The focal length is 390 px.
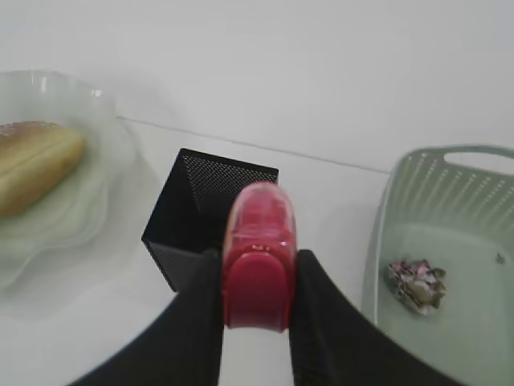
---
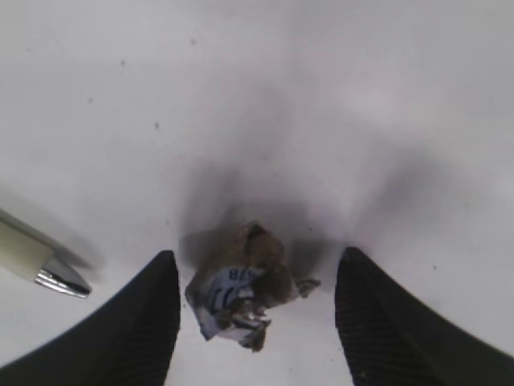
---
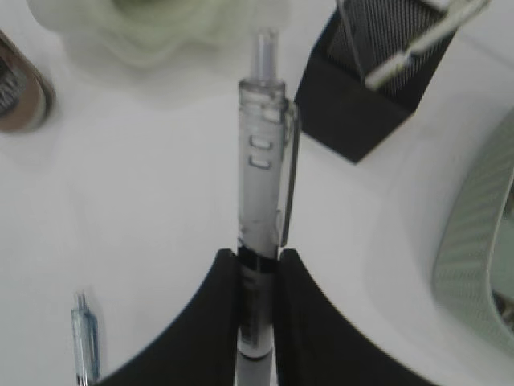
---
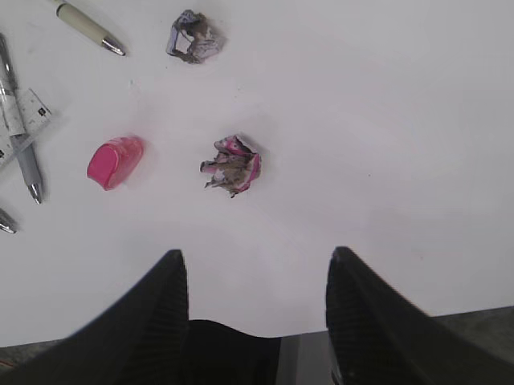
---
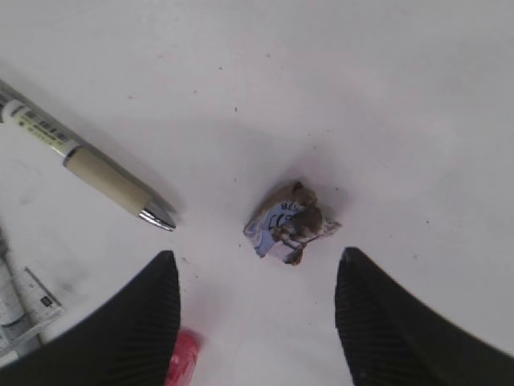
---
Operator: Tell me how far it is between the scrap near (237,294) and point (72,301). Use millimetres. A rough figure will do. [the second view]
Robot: About 70 mm.
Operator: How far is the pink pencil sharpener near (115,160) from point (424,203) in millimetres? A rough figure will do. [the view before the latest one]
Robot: About 216 mm.
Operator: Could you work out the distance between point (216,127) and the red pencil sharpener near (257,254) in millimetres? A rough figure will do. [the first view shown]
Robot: About 336 mm.
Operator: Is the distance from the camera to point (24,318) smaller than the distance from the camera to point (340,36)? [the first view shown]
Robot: Yes.
